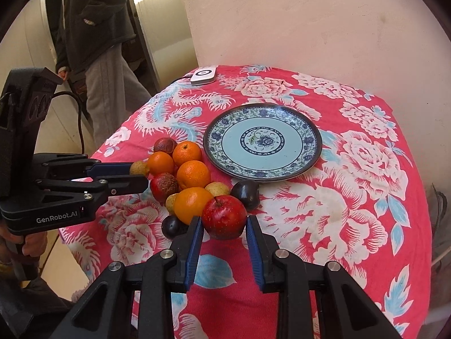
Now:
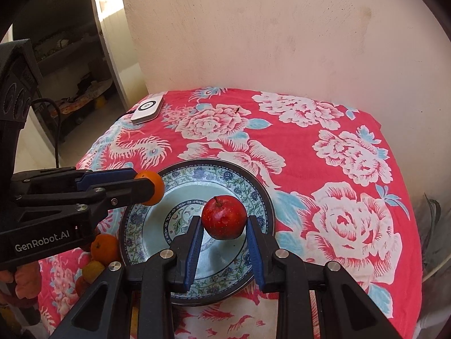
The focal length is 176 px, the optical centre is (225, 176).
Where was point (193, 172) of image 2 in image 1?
[258, 111]
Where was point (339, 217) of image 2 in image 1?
[360, 149]
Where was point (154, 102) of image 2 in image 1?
[210, 71]
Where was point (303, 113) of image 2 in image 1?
[331, 90]
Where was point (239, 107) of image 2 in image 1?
[283, 81]
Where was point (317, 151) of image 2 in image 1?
[342, 113]
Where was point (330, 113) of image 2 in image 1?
[352, 93]
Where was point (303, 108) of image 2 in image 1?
[331, 87]
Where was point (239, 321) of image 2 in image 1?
[304, 201]
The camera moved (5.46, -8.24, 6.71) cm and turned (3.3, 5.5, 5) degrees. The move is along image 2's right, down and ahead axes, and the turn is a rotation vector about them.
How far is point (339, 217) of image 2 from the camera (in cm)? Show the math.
Same point in image 1: (360, 149)
Lens distortion: too large to triangulate
Depth by eye ≈ 14.4 cm
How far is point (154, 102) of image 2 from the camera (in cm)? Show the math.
Same point in image 1: (210, 71)
Lens distortion: too large to triangulate
Depth by eye ≈ 33.6 cm
